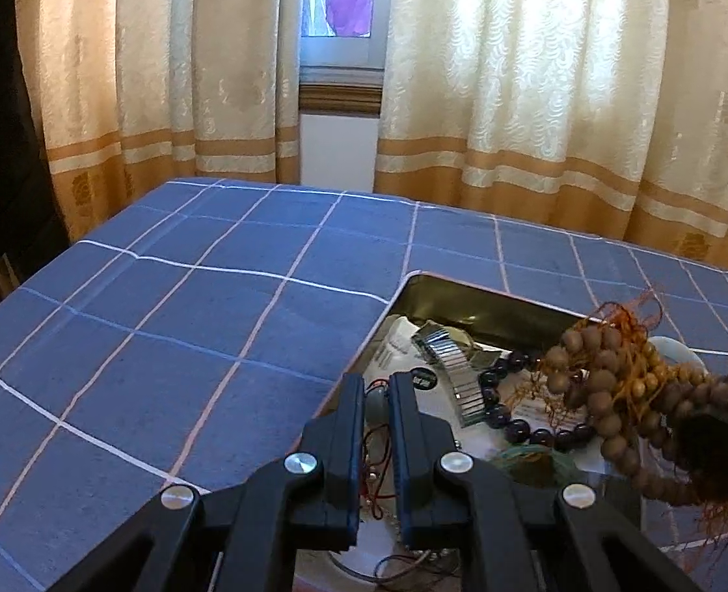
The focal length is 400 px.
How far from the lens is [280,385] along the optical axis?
228mm

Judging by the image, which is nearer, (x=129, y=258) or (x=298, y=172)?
(x=129, y=258)

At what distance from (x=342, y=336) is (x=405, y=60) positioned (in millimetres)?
570

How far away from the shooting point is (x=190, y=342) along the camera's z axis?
0.250 m

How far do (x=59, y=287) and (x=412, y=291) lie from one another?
305 mm

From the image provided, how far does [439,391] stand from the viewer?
232mm

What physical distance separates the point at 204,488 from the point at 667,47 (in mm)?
964

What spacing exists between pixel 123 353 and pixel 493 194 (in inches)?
27.12

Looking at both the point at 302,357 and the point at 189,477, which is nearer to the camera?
the point at 189,477

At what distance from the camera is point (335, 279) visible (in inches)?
12.56

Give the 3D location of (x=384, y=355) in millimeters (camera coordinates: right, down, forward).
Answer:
(12, 37, 246)

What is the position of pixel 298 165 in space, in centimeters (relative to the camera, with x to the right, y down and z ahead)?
(-14.6, -28.7, 84.4)

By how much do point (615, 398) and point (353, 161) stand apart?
0.821m

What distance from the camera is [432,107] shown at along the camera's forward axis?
2.293ft

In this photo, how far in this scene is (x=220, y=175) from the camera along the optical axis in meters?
0.730

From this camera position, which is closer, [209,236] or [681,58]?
[209,236]

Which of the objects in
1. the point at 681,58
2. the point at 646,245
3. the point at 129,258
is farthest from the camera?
the point at 646,245

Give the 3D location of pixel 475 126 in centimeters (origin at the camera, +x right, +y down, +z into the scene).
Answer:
(19.8, -30.1, 64.7)

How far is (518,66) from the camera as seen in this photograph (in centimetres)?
59.1

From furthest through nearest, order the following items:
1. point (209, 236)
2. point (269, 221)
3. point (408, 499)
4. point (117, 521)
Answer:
1. point (269, 221)
2. point (209, 236)
3. point (117, 521)
4. point (408, 499)

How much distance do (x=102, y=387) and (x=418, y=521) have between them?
22.5 centimetres

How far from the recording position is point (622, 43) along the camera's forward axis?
0.547 meters

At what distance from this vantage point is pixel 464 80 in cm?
66.2
